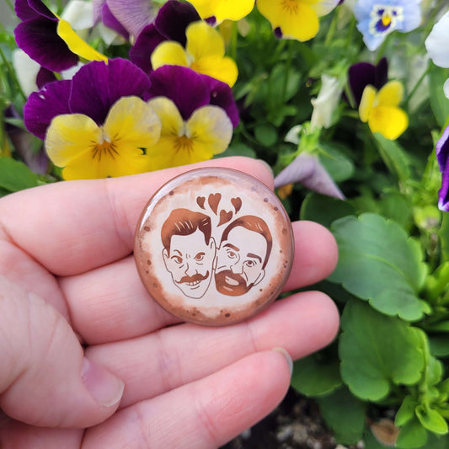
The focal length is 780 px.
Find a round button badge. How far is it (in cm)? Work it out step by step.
Location: (213, 247)
Edge pixels: (134, 253), (292, 238)
Size in pixels = √((292 - 134)² + (253 - 238)²) = 159 px
Real size ≈ 4.7 cm
Distance from the camera = focal length × real size / size in pixels = 780 × 4.7 / 159 = 23.1 cm
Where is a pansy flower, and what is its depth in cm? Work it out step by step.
Location: (96, 121)
Edge pixels: (25, 121), (158, 120)
Size in pixels = √((158 - 25)² + (121 - 120)²) = 133 px
Real size ≈ 3.8 cm
Distance from the camera = focal length × real size / size in pixels = 780 × 3.8 / 133 = 22.3 cm
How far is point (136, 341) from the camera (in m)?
0.237
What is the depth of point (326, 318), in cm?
23.1
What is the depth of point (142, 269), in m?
0.230
